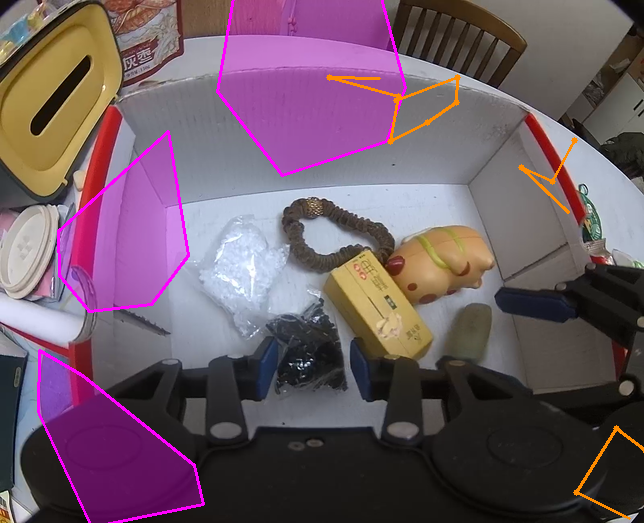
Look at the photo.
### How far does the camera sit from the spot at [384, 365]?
About 109 millimetres

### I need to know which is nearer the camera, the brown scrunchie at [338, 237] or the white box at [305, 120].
The white box

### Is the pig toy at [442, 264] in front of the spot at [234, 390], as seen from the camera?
No

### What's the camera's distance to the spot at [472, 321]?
About 184 millimetres

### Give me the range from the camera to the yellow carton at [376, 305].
About 170 millimetres

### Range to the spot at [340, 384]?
About 171 millimetres

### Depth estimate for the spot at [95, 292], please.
About 91 millimetres

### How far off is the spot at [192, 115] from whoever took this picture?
About 136 millimetres

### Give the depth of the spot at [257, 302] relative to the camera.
About 177 millimetres

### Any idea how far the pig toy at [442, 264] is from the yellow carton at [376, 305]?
About 49 millimetres

